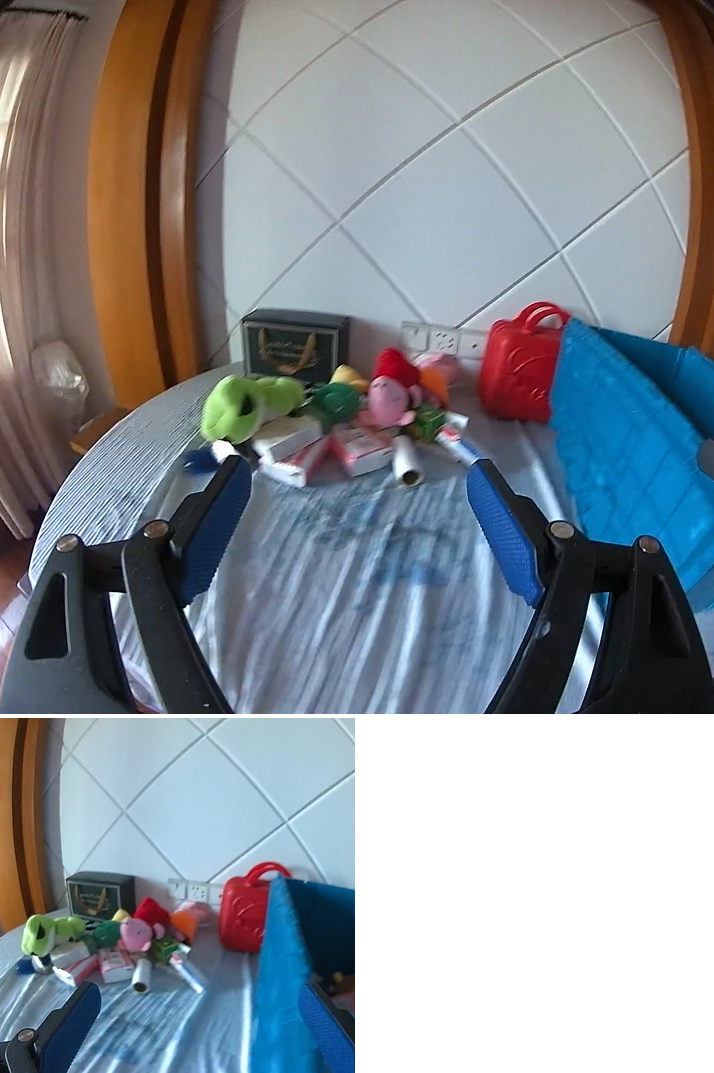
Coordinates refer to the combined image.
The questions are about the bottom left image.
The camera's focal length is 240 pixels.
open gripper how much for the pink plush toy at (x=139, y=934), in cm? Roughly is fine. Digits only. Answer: 9
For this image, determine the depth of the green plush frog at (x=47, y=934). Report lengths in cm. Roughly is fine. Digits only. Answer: 55
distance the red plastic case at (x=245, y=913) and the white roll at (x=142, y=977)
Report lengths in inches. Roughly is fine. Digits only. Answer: 14
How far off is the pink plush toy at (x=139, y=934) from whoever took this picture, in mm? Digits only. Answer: 649
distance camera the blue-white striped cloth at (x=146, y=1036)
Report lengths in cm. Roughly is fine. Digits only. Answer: 46
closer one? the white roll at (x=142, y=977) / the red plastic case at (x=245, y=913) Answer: white roll
